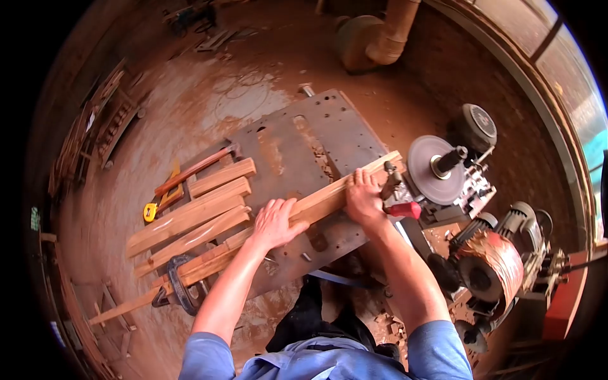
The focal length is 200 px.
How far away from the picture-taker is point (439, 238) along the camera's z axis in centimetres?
82.0

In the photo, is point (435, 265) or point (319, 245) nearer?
point (319, 245)

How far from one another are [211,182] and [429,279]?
60.7cm

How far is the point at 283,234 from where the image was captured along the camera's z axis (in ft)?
1.430

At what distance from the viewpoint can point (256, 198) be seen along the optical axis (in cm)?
54.1

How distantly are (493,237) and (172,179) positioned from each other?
967 millimetres

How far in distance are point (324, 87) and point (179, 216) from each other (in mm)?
1624

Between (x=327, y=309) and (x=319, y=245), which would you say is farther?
(x=327, y=309)

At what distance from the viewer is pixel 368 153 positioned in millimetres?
581

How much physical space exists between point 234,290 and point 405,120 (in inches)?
72.00

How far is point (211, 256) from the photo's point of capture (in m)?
0.452

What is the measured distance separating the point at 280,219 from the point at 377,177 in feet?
0.897

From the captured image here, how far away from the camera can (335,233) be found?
0.523 metres

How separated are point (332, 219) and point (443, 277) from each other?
47.5 cm

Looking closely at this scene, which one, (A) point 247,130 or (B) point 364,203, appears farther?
(A) point 247,130

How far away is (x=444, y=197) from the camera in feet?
1.770

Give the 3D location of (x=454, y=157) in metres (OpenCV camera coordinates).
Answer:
(0.382, -0.104, 0.448)

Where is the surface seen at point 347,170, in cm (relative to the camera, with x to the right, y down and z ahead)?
(7.9, -6.9, 56.0)

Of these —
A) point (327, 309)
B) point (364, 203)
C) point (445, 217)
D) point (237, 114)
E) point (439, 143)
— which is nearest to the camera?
point (364, 203)

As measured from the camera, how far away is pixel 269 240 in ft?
1.388

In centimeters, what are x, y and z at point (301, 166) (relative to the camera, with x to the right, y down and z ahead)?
(-5.2, -8.0, 56.5)

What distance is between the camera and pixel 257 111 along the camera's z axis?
4.939 feet

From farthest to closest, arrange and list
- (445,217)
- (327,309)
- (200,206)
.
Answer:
(327,309), (445,217), (200,206)
